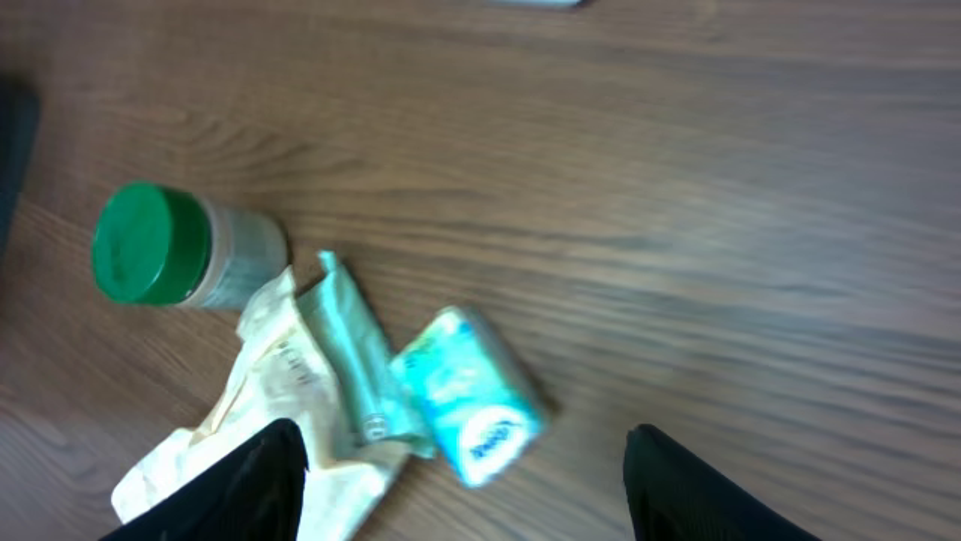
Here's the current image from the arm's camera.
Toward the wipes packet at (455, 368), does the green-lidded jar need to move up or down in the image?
Down.
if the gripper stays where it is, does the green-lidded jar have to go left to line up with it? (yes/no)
No.
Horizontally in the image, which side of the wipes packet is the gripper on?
Right.
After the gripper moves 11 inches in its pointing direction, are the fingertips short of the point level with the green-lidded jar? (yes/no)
No.
